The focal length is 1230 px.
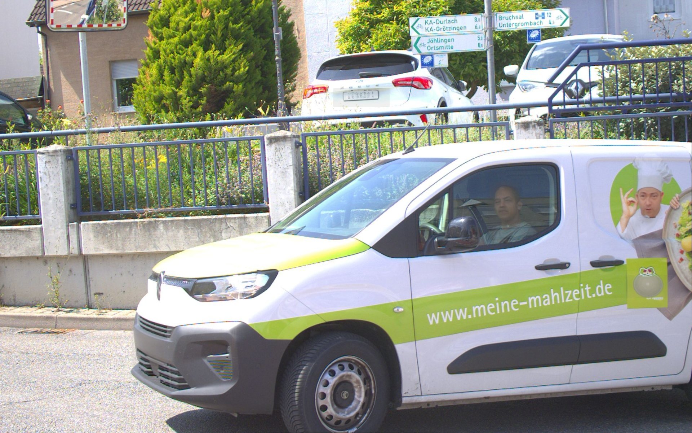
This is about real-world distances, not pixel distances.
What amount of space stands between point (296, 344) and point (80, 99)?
3020cm

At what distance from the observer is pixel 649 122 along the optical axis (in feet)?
42.5

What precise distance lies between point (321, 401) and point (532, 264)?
1511 millimetres

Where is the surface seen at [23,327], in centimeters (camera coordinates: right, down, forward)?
(-339, 121, 1307)

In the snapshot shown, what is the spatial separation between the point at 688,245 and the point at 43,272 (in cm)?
795

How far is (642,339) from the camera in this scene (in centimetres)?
743

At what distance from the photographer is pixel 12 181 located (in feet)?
45.5

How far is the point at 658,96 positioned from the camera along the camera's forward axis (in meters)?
12.8

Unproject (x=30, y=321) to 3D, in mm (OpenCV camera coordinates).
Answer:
(-3312, 1148, 13064)

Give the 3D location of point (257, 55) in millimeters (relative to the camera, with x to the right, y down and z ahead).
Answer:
(-1996, -3614, 28738)

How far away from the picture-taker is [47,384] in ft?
31.0

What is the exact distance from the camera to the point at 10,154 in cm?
1567

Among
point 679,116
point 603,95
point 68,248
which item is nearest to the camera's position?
point 679,116

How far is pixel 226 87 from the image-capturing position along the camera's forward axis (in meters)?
28.6

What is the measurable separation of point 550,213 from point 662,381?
4.17ft

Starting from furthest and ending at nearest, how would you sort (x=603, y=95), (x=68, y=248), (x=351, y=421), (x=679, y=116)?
1. (x=603, y=95)
2. (x=68, y=248)
3. (x=679, y=116)
4. (x=351, y=421)

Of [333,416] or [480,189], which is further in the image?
[480,189]

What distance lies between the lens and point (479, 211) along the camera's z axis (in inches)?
287

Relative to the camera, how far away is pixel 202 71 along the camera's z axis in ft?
94.2

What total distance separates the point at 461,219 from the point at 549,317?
79 centimetres

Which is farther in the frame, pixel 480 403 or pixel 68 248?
pixel 68 248

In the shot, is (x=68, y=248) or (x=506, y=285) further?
(x=68, y=248)

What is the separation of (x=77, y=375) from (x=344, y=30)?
24470 millimetres
